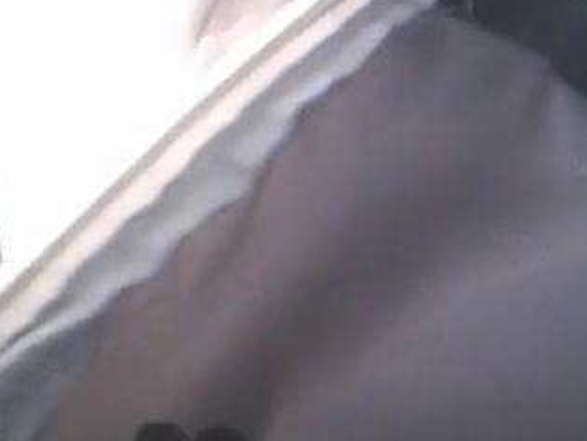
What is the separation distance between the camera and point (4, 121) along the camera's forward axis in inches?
22.11

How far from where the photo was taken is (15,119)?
21.76 inches

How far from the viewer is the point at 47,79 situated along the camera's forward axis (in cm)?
55.0

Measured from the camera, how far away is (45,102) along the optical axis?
1.772ft
